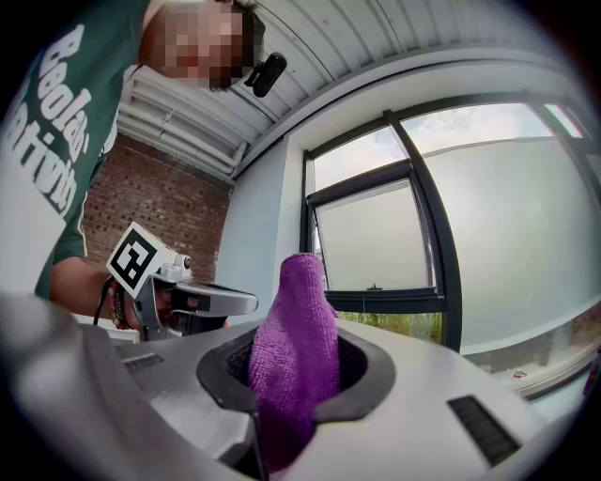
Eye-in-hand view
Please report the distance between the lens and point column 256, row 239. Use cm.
About 110.4 cm from the camera.
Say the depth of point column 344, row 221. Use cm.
Looks like 114.4 cm.
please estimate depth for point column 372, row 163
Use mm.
It's 1020 mm away.
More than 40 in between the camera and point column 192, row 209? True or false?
True.
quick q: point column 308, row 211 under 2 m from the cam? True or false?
True.
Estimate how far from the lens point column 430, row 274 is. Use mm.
728 mm.
